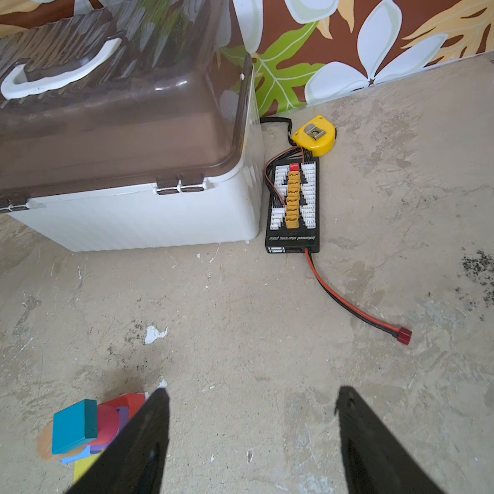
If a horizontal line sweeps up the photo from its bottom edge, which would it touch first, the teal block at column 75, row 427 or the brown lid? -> the teal block
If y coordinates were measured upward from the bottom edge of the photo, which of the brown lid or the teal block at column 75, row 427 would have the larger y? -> the brown lid
